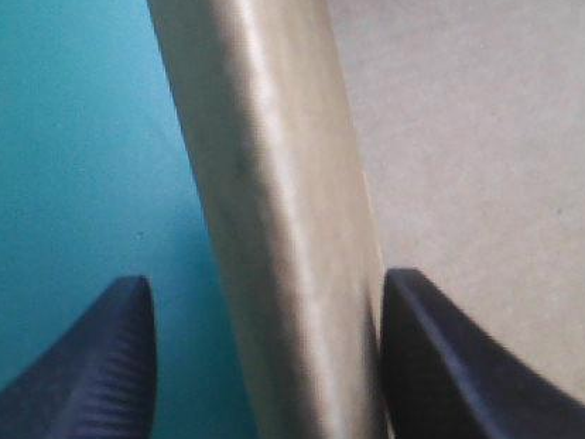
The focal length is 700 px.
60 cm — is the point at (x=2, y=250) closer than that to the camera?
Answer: yes
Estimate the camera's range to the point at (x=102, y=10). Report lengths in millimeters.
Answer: around 320 mm
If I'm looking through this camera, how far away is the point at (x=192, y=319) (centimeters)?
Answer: around 30.5 cm
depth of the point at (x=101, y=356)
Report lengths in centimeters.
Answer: around 9.1 cm
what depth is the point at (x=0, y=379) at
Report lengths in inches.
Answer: around 11.4 in
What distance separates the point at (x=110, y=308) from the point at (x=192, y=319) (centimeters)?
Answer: around 20.5 cm
